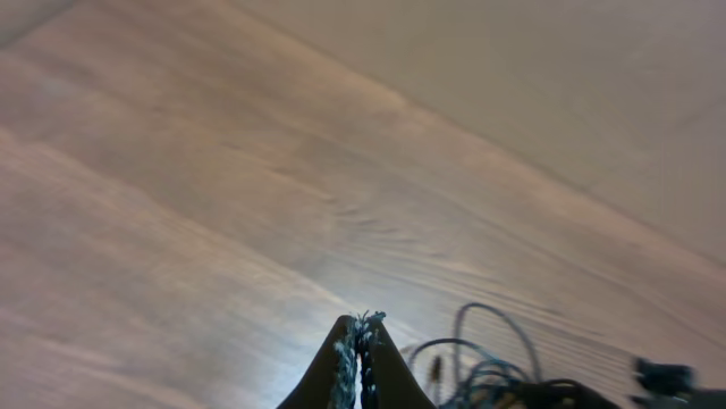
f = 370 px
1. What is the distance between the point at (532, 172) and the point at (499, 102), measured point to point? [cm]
14.5
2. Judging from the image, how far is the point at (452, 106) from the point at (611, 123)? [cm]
24.4
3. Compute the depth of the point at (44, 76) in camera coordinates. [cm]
47.2
